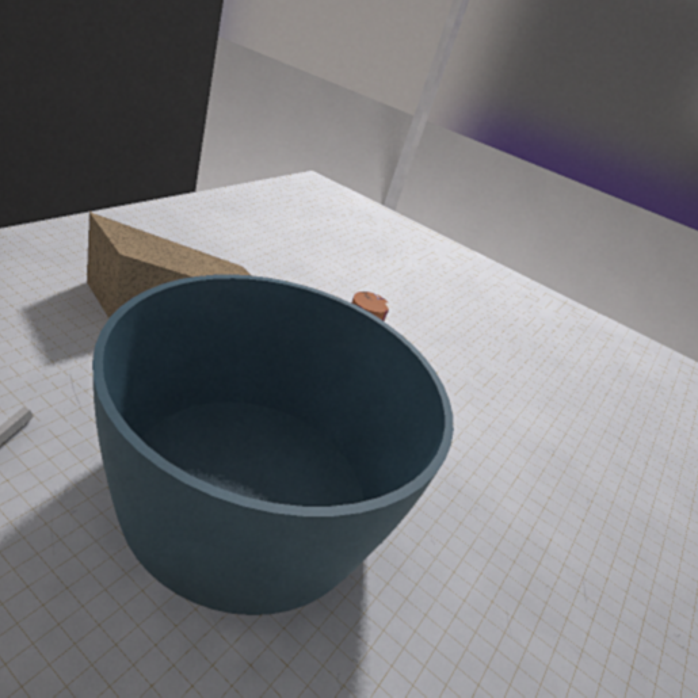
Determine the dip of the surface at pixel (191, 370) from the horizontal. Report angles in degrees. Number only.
79

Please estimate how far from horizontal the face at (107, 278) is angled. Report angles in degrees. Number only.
90

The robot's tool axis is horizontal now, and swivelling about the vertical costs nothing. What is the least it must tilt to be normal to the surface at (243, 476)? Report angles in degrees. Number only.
90

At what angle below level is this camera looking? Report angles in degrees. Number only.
33

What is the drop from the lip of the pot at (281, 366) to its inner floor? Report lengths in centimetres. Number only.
8.2

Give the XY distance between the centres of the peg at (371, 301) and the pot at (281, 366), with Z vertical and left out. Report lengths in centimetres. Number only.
18.2

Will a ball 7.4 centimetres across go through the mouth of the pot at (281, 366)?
Yes.

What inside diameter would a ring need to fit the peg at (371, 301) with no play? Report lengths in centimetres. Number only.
2.9

